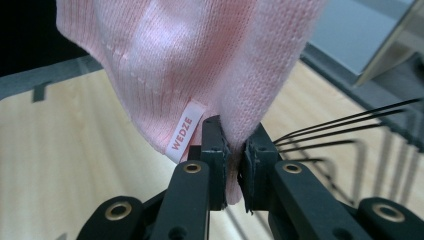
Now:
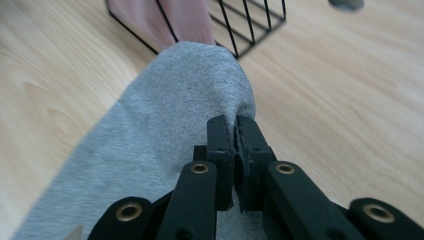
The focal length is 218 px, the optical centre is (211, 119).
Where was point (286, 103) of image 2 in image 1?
out of view
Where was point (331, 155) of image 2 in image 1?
out of view
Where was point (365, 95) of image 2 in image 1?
out of view
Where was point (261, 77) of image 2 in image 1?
out of view
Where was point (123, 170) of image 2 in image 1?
out of view
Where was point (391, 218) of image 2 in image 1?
on the gripper
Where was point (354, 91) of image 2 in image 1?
out of view
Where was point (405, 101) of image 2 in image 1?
out of view
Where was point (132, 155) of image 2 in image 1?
out of view
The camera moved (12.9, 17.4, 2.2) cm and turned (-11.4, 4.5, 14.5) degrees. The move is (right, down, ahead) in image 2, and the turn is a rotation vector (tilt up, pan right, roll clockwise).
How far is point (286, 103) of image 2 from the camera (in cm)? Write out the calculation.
Match in image 1: out of view, so can't triangulate
Depth by eye ~ 23.3 cm
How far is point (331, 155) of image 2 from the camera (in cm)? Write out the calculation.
Match in image 1: out of view, so can't triangulate
Depth by eye ~ 20.6 cm
